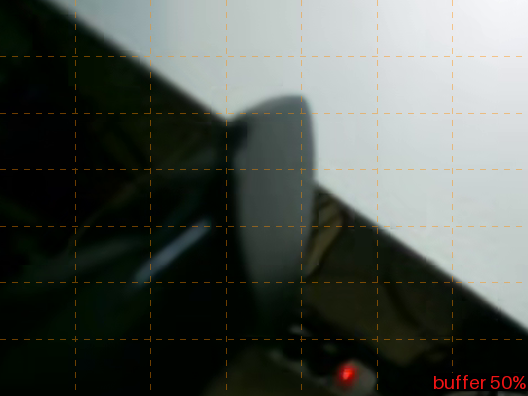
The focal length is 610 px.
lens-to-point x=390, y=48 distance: 0.181 m
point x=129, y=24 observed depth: 0.188 m
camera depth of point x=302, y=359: 0.802 m
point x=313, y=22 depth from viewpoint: 0.184 m
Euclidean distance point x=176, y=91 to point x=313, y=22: 0.045 m
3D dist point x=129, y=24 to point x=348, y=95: 0.064 m
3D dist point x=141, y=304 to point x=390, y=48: 0.132 m
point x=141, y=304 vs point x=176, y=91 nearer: point x=141, y=304
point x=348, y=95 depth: 0.181 m
